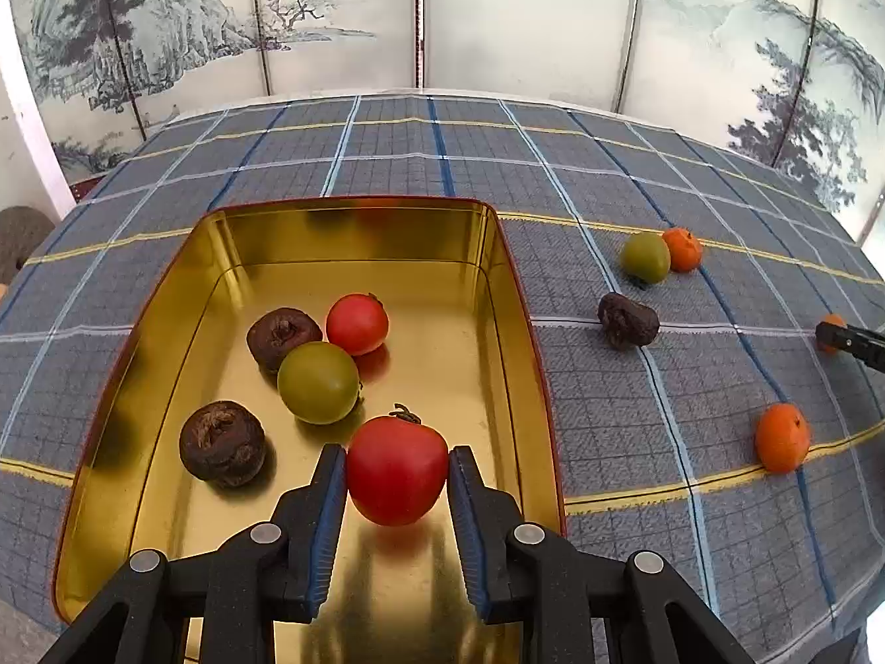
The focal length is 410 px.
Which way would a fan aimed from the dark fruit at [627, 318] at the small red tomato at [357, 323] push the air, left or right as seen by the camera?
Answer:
Left.
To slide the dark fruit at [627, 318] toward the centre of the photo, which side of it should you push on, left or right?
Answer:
Right.
